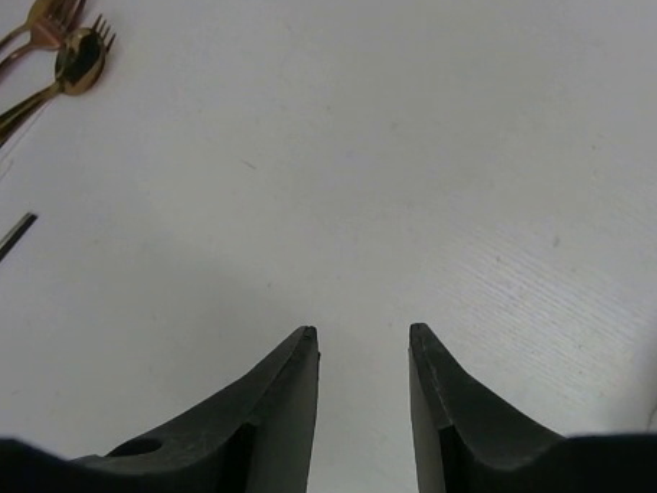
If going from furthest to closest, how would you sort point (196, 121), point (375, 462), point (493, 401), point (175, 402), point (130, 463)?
point (196, 121) → point (175, 402) → point (375, 462) → point (493, 401) → point (130, 463)

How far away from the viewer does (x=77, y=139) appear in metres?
0.404

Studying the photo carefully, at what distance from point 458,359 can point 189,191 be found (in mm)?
207

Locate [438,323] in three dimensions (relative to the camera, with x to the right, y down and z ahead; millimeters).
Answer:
(69, 48, 351)

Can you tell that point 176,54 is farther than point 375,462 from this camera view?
Yes

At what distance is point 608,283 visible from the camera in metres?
0.338

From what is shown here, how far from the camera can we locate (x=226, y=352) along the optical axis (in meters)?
0.369

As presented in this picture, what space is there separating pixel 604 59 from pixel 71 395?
409 millimetres

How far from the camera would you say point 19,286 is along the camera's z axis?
396mm

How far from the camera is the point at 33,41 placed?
1.365 ft

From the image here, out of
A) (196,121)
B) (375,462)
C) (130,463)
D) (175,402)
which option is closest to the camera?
(130,463)

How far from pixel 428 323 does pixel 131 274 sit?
19.6 centimetres

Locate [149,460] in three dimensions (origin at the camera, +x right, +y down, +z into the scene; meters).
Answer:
(-0.021, 0.025, 0.067)

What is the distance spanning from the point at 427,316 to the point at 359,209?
8.1 cm

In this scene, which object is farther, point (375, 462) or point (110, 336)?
point (110, 336)

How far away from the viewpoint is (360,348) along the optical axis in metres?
0.356

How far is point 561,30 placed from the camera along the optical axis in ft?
1.195

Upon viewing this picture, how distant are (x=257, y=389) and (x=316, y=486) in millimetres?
278

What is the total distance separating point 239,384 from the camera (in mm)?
104

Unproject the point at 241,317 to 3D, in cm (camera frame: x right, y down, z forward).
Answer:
(-5.5, 4.6, 37.0)

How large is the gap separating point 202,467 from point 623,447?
46 mm

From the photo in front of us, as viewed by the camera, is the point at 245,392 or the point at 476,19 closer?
the point at 245,392

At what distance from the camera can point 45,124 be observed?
1.343 feet
